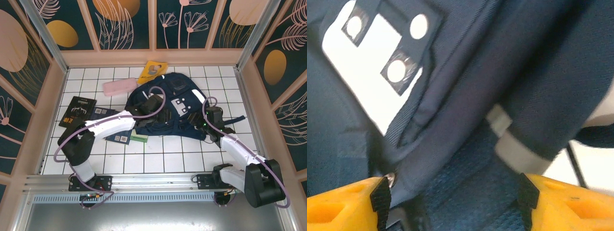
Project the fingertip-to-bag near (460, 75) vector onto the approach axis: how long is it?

6.1 centimetres

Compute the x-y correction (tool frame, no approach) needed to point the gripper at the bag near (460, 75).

right: 0.5 centimetres, up: 2.5 centimetres

